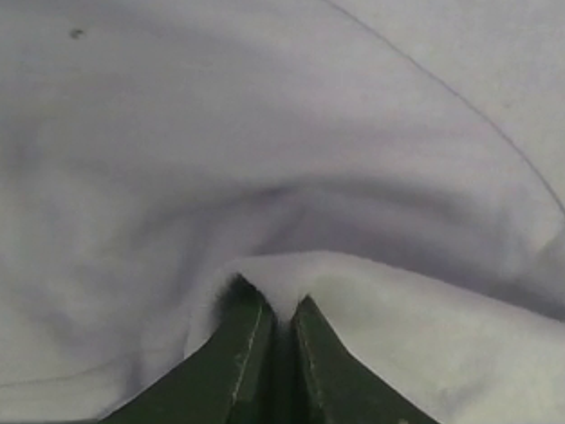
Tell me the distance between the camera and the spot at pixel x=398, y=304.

~19.9 cm

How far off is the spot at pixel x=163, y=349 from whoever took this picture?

~22.6 cm

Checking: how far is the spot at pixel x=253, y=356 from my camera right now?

~11.0 cm

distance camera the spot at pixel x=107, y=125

~20.5 cm

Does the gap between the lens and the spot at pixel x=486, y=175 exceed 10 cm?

yes

